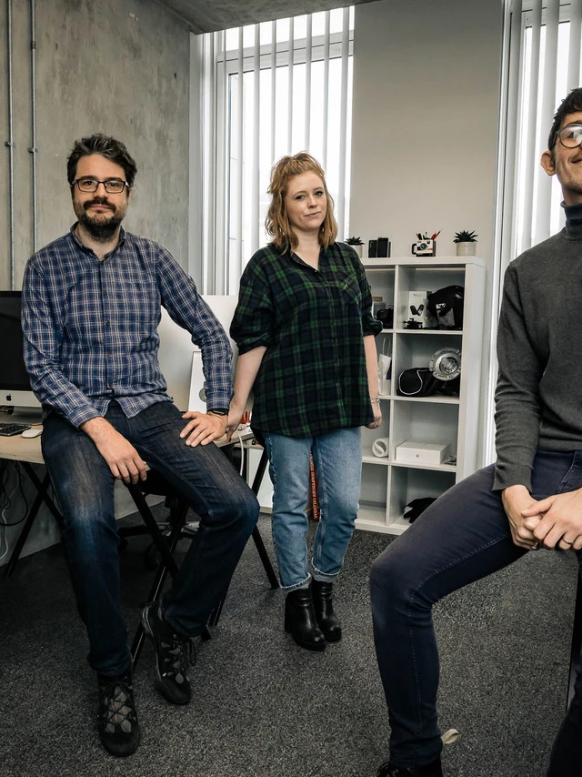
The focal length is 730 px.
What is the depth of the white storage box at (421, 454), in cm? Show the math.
Endpoints: (395, 450), (448, 455)
Actual size ≈ 30.8 cm
Apparent size = √((448 - 395)² + (455 - 450)²) = 53 px
Distance from the camera = focal length × actual size / apparent size = 730 × 30.8 / 53 = 424.2 cm
